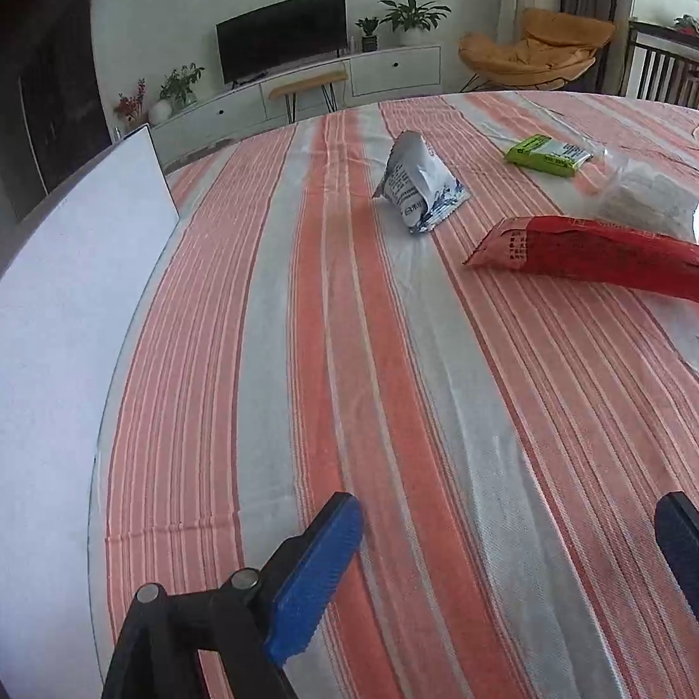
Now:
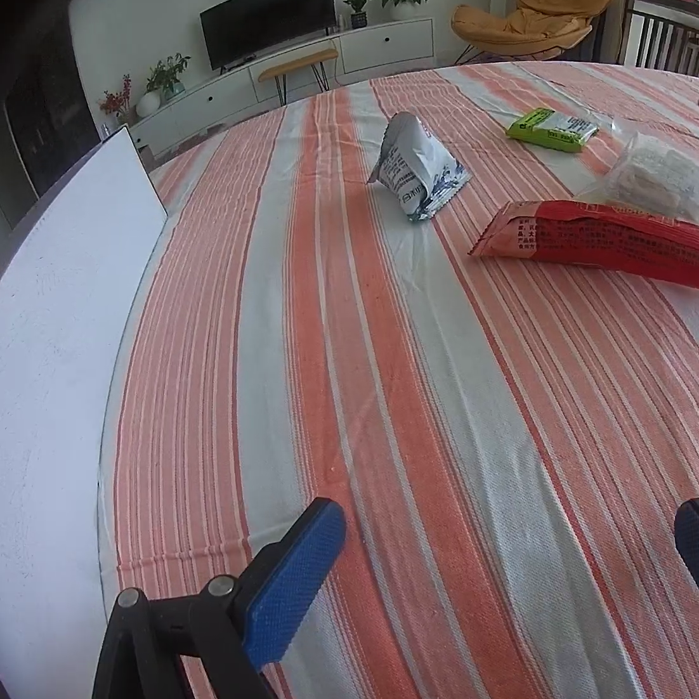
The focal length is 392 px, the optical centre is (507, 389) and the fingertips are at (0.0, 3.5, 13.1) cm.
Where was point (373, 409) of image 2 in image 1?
[367, 398]
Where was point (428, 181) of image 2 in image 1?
[429, 196]
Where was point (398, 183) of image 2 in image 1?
[401, 197]
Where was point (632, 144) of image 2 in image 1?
[622, 169]
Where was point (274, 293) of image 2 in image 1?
[279, 293]
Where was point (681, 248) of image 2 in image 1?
[661, 259]
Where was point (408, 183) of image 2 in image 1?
[410, 198]
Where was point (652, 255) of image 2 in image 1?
[633, 266]
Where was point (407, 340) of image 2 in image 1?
[402, 338]
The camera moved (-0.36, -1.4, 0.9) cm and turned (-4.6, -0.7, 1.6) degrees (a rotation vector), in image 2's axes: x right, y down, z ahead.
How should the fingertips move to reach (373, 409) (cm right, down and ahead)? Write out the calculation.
In image 1: (367, 398)
Lens distortion: small
With the camera's turn undone = (367, 398) rotated by (4.6, 0.7, -1.6) degrees = (372, 370)
Parallax in y = 370 - 409 = -39 px
Pixels from centre = 370 - 389 = -19 px
Depth = (focal length * move down - pixels from centre * move ahead) / parallax = (392 * (-1.4) - (-19) * 0.9) / (-39) = (-548.8 - (-17.1)) / (-39) = -531.7 / (-39) = 13.6 cm
Right of the camera: about -4.8 cm
Down from the camera: about 0.7 cm
From the fingertips = (right, down, depth) - fingertips = (-4.8, 0.7, 13.6) - (0.0, 3.5, 13.1) = (-4.8, -2.8, 0.5) cm
Would the fingertips close on that exact spot? no
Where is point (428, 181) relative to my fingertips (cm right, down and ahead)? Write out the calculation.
In image 1: (429, 196)
Lens distortion: too large to triangulate
Depth by eye: about 18.1 cm
Right of the camera: about -4.1 cm
Down from the camera: about -10.9 cm
From the fingertips = (right, down, depth) - fingertips = (-4.1, -10.9, 18.1) - (0.0, 3.5, 13.1) = (-4.1, -14.4, 5.0) cm
Would the fingertips close on that exact spot? no
